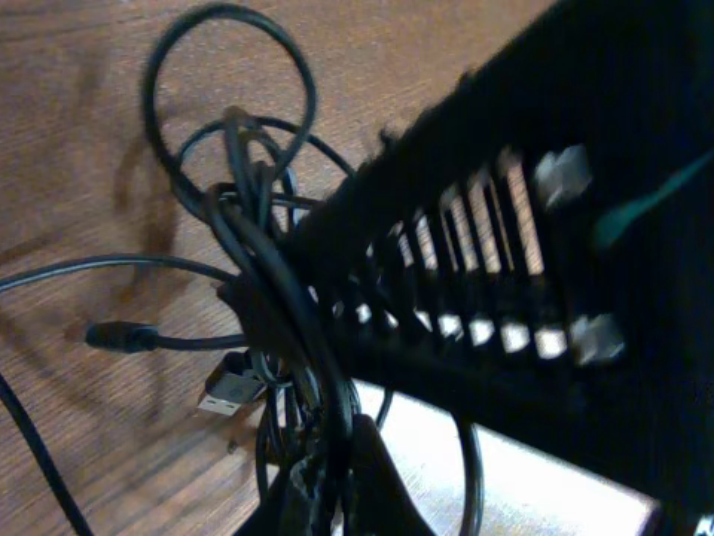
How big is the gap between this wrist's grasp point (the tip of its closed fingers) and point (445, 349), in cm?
3.2

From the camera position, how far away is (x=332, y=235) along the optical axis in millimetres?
84

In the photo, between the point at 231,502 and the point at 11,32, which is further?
the point at 231,502

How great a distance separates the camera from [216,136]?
7.42 inches

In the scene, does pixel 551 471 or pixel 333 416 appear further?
pixel 551 471

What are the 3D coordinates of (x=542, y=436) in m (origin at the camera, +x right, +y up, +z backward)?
(0.027, -0.024, -0.070)

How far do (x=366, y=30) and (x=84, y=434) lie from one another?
212 mm

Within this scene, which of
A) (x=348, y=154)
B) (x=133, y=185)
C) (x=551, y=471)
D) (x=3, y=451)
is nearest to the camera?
(x=3, y=451)

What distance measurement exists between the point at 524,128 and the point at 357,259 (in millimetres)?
35

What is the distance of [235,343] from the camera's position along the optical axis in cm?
18.6

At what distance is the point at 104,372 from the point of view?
0.532 ft

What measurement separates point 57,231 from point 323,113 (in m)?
0.120

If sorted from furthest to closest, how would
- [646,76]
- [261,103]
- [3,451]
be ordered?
[261,103], [3,451], [646,76]

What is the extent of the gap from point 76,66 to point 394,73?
5.79 inches

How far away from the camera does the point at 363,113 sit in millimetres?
234

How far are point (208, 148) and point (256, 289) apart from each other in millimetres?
113

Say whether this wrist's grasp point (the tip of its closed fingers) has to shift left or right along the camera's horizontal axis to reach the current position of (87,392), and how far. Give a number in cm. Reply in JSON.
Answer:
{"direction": "left", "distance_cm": 8.8}

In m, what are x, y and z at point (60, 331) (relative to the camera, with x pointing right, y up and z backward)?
(-0.097, -0.021, -0.155)

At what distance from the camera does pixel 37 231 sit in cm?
15.1

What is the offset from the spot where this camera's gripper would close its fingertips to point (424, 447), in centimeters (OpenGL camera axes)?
(3.8, -6.0, -15.9)

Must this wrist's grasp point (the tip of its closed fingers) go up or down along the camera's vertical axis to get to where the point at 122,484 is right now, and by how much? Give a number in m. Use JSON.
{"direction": "down", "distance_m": 0.041}

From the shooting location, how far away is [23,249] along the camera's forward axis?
149 millimetres

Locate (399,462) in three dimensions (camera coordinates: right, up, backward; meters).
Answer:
(0.021, -0.098, -0.244)

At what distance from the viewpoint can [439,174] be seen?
0.220 ft

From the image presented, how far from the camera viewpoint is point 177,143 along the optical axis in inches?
7.07

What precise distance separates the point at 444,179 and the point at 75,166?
14.1 centimetres
